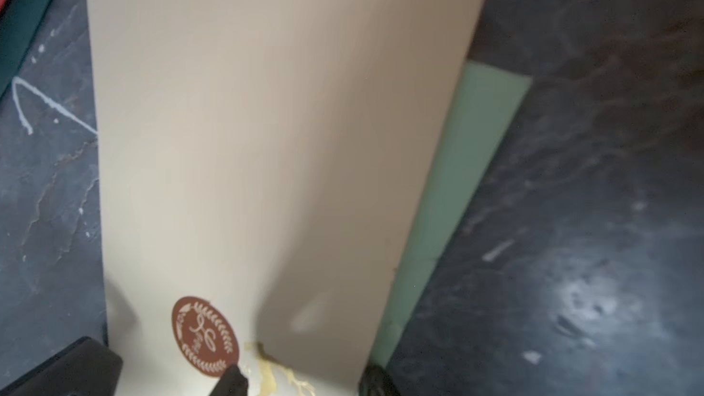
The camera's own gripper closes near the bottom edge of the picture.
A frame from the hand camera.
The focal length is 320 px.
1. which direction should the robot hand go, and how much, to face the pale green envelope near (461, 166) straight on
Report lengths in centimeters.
3.3 to the right and 6.1 up
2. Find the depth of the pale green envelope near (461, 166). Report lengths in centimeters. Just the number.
7.2
